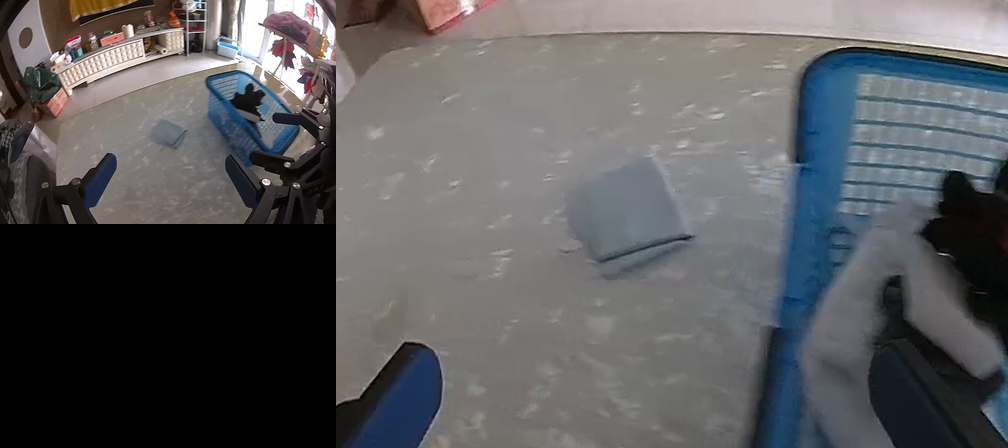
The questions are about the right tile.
how wide would u say the folded grey-blue cloth at pixel (629, 214) is
In mm, please. No need to be exact.

It measures about 79 millimeters.

What's the straight distance from the blue plastic basket at pixel (821, 97) over to the folded grey-blue cloth at pixel (629, 214) in mm? No need to be exact.

I get 179 millimeters.

Give me the range from the camera to the black plush toy at pixel (1001, 239). In mm, please. No need to be exact.

I'd estimate 186 millimeters.

